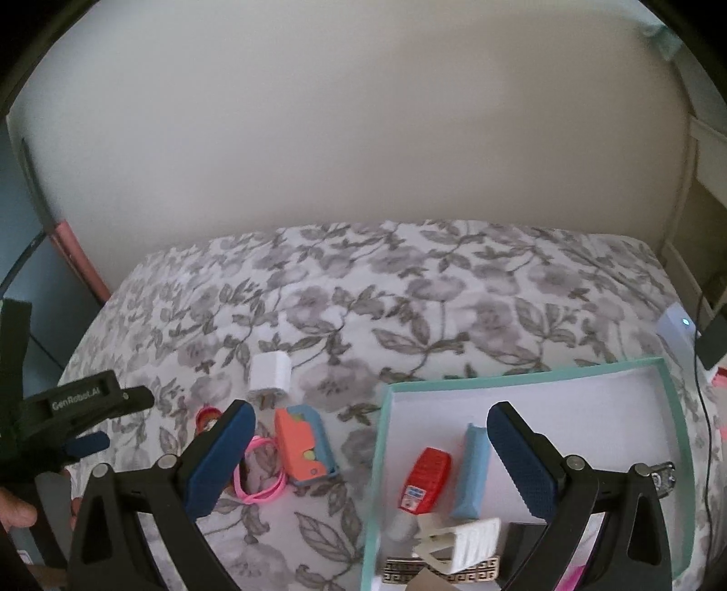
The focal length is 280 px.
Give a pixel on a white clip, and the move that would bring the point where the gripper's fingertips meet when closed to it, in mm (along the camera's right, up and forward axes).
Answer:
[459, 541], offset (49, -85, -17)

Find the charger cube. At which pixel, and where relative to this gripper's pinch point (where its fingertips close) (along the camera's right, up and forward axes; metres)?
(271,371), offset (-0.095, -0.012, 0.126)

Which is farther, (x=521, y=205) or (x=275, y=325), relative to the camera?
(x=521, y=205)

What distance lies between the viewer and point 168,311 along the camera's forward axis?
1.358 feet

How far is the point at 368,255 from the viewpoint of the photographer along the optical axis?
0.383m

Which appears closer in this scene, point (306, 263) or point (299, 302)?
point (299, 302)

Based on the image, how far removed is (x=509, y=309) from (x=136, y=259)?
3.601ft

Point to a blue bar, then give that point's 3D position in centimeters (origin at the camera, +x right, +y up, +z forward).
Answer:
[472,468], at (6.6, -9.4, 15.1)

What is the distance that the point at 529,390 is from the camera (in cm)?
20.8

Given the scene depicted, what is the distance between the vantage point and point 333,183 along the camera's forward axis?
44.6 centimetres

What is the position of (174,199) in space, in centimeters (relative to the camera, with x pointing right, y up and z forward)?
(-48.4, 30.3, 52.7)

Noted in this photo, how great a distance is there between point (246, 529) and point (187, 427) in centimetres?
14.0

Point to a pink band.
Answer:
[261, 482]

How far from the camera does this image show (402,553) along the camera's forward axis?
151mm

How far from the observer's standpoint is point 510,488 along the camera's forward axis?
165 millimetres

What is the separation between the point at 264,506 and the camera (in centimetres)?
19.1

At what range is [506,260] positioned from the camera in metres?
0.325

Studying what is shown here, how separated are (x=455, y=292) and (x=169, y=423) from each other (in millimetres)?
378

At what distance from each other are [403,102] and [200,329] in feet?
1.485

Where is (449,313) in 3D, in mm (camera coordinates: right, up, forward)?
(84, 8, 284)

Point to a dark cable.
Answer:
(704, 409)

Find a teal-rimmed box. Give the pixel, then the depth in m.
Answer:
(381, 454), 0.189 m

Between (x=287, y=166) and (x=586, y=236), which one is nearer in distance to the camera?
(x=586, y=236)
